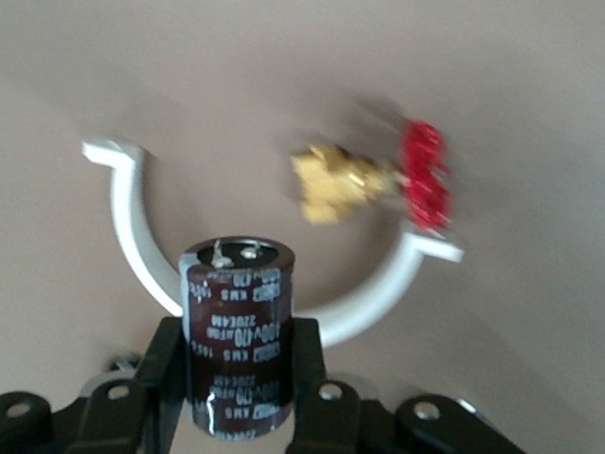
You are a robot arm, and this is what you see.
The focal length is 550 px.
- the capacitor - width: 2.7 centimetres.
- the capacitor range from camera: 13.3 centimetres.
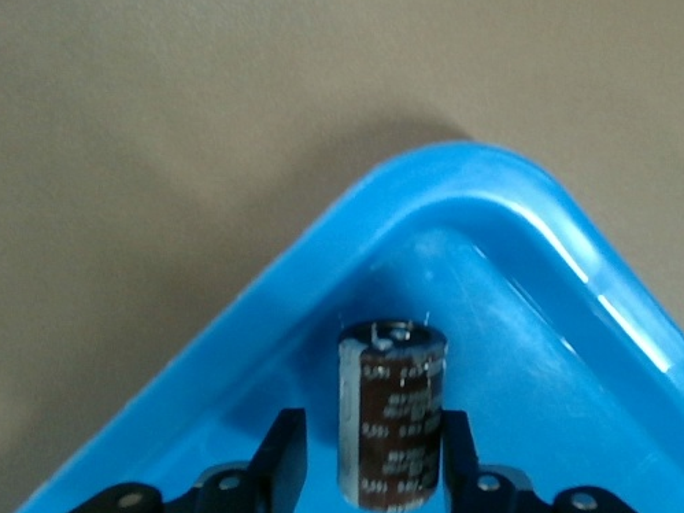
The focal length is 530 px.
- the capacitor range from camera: 13.1 centimetres.
